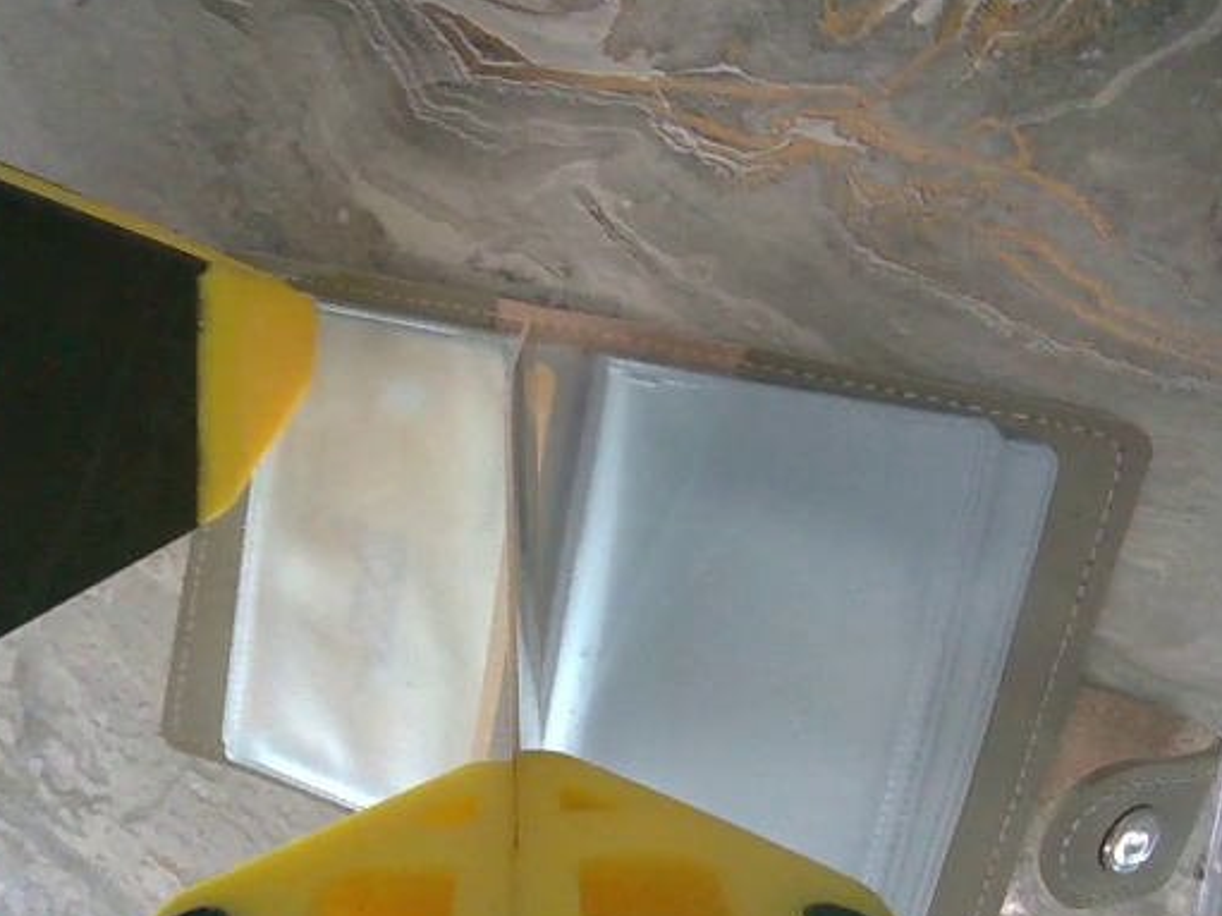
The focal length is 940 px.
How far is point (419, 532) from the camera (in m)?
0.17
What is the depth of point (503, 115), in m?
0.16
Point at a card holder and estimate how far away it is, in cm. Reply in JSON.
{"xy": [792, 589], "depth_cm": 15.6}
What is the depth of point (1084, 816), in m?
0.15
